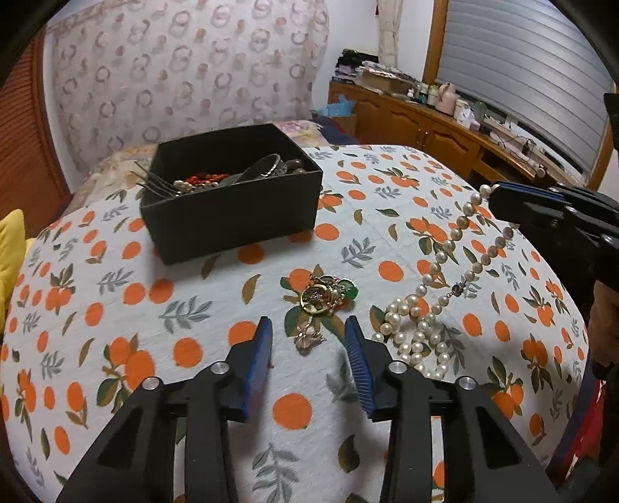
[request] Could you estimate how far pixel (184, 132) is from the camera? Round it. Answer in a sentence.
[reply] Measured from the camera, pixel (184, 132) is 1.54 m away.
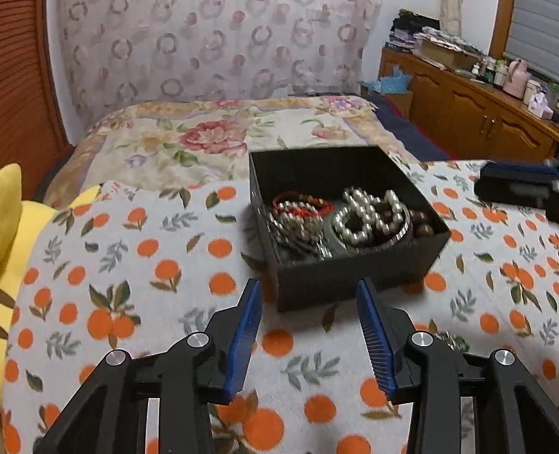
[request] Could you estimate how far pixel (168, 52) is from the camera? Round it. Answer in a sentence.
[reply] Measured from the camera, pixel (168, 52) is 1.54 m away.
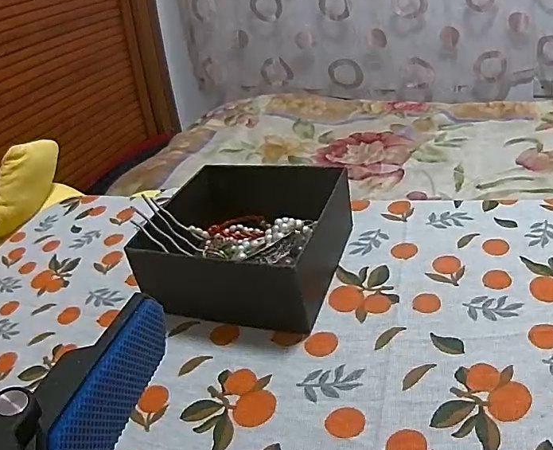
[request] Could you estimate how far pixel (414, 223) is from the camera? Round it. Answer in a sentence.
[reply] Measured from the camera, pixel (414, 223) is 0.39 m away.
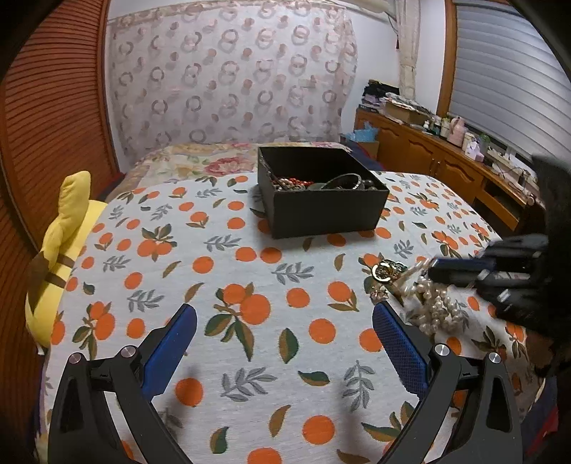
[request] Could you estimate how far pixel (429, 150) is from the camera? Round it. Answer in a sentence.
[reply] Measured from the camera, pixel (429, 150) is 1.24 m away.
